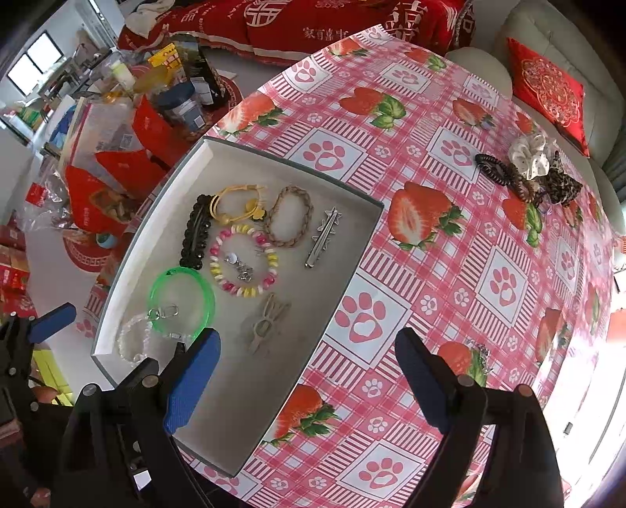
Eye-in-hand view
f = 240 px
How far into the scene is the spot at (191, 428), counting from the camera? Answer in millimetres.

approx. 190 millimetres

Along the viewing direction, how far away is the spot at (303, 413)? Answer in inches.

approx. 7.8 inches

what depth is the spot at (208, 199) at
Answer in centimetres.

approx. 23.5 centimetres

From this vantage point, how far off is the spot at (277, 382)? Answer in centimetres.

approx. 20.1 centimetres

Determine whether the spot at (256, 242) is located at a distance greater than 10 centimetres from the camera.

yes

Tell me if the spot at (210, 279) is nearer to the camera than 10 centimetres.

no

